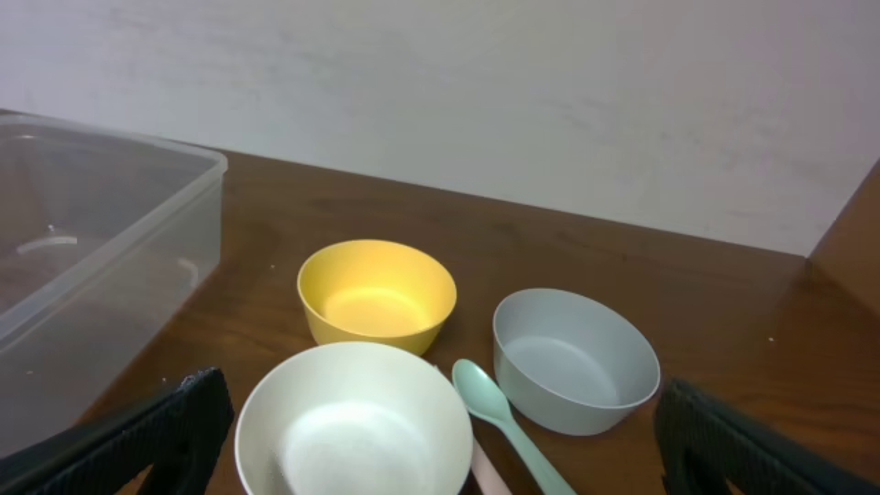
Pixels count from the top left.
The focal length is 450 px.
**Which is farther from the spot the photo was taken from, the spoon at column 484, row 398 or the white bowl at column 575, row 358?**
the white bowl

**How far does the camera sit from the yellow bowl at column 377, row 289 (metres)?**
I'd say 0.393 metres.

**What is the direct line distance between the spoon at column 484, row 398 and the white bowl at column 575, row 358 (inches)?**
Best guess: 4.0 inches.

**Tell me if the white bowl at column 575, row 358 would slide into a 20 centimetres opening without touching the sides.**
Yes.

